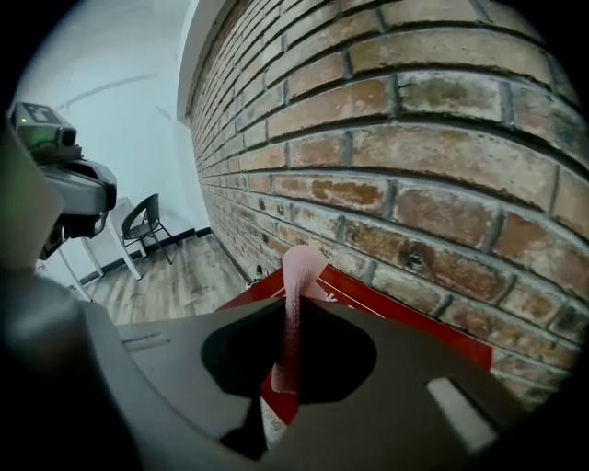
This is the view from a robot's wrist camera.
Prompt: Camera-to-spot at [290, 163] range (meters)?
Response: 0.243 m, roughly.

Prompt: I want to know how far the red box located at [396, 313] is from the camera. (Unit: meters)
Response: I'd estimate 0.140 m.

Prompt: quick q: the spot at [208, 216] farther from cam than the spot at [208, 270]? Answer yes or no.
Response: yes

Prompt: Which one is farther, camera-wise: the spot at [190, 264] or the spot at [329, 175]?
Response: I think the spot at [190, 264].

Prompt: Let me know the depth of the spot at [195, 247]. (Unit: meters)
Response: I'd say 1.369 m.

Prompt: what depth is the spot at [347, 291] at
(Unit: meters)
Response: Depth: 0.186 m.

